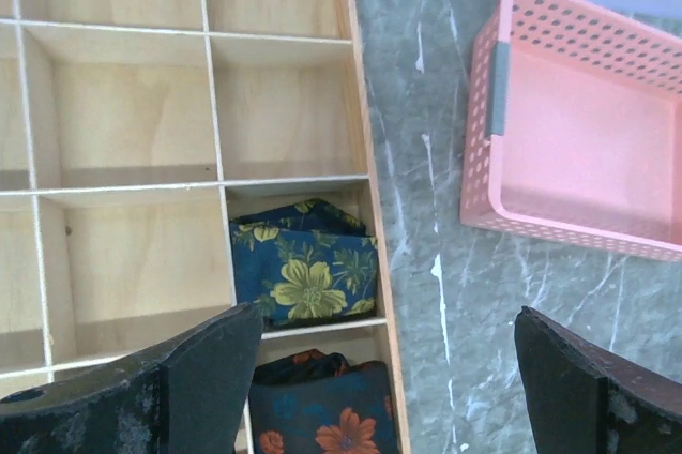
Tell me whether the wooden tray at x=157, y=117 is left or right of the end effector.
Left
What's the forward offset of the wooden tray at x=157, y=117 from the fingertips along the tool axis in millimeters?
Roughly 223 mm
